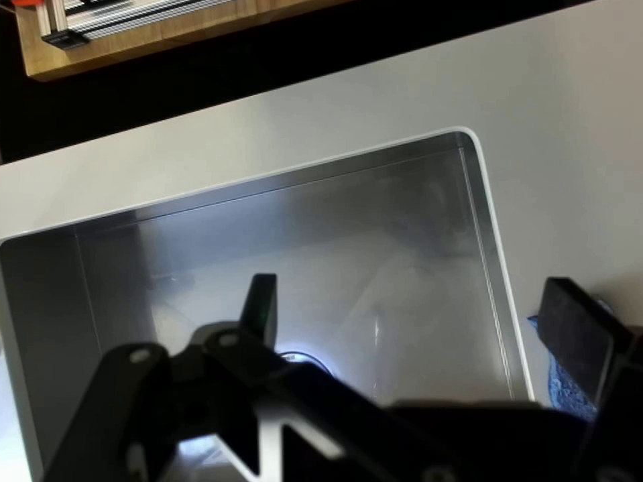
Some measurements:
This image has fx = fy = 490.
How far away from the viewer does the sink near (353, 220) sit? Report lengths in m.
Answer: About 0.582 meters.
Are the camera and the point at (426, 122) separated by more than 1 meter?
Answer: Nope.
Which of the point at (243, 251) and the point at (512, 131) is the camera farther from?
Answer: The point at (243, 251).
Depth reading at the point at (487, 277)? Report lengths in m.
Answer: About 0.542 meters.
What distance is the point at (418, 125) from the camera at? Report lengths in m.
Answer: About 0.506 meters.
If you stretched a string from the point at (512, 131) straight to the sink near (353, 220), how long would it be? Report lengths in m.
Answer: About 0.196 meters.
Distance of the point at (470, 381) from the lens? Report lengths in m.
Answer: About 0.564 meters.
